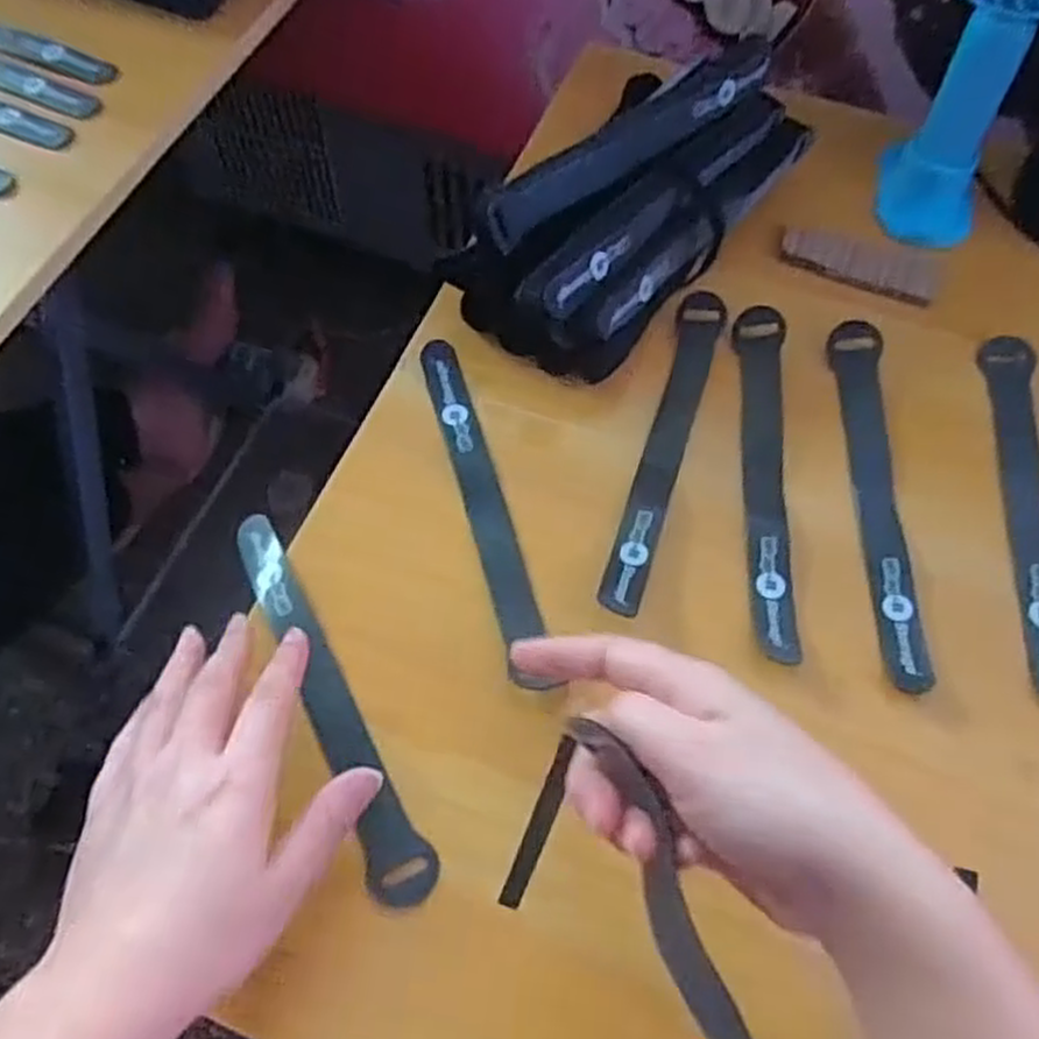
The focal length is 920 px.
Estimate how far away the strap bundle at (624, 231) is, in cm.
49.4
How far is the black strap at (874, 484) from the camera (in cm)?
44.0
